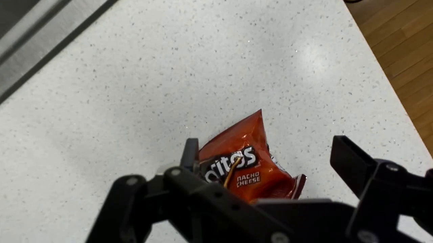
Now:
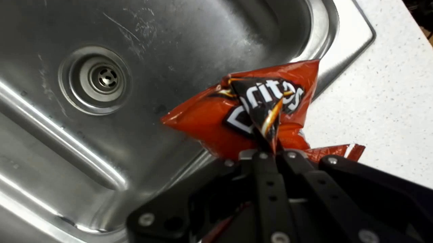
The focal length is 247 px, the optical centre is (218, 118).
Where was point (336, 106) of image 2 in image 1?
out of view
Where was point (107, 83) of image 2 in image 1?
out of view
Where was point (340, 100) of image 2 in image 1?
out of view
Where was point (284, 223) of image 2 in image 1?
on the gripper
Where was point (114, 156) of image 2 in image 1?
out of view
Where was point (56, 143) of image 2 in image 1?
out of view
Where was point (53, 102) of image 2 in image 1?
out of view
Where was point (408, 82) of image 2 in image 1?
out of view
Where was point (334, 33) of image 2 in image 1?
out of view
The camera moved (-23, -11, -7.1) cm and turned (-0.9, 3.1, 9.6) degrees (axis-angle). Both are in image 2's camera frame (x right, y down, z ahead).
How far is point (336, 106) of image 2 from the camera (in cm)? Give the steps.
Match in image 1: out of view, so can't triangulate
Depth ≈ 31.6 cm
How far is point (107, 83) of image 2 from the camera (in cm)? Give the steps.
Match in image 1: out of view, so can't triangulate
Depth ≈ 44.0 cm
